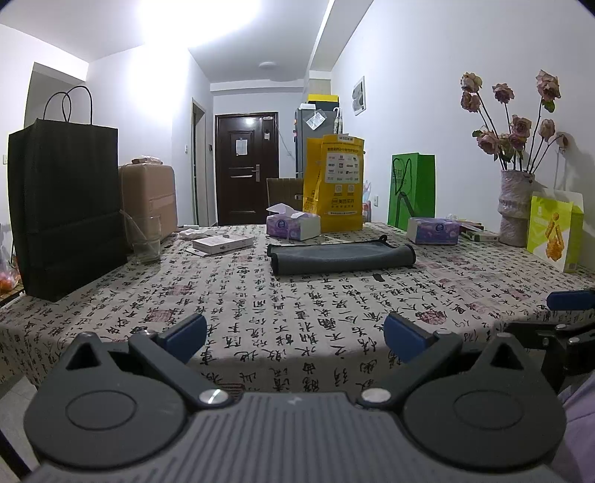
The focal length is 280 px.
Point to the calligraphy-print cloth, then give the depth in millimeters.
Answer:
(282, 296), 421 millimeters

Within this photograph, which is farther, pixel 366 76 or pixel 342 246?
pixel 366 76

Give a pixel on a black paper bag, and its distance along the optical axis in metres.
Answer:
(65,208), 0.372 metres

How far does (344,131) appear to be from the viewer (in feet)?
10.50

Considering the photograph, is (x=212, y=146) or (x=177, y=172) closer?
(x=177, y=172)

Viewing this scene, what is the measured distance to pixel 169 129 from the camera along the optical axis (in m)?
2.66

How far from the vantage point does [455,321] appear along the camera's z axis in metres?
0.32

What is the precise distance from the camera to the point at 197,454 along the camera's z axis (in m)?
0.04

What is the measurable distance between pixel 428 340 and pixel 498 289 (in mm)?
439

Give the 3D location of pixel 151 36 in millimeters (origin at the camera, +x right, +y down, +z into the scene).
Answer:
(-1682, -2459, 2180)

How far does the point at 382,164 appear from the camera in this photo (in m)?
2.12

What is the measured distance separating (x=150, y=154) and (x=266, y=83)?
107.00 inches

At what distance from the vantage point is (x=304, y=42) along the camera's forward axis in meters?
2.89

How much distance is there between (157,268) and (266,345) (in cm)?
36.5

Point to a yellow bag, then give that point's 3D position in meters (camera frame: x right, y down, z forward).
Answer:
(336,185), at (0.122, -0.189, 0.828)

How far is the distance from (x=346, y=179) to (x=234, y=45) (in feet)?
10.98

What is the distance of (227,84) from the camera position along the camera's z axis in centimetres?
425.7

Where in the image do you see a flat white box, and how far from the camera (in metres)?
(222, 243), 0.660 metres

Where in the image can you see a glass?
(145, 237)

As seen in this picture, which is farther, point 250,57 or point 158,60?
point 250,57

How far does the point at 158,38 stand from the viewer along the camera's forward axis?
2.29 metres

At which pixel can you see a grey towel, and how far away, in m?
(340, 255), 0.570 m

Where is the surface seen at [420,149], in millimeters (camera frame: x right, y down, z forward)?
(749, -595, 1485)
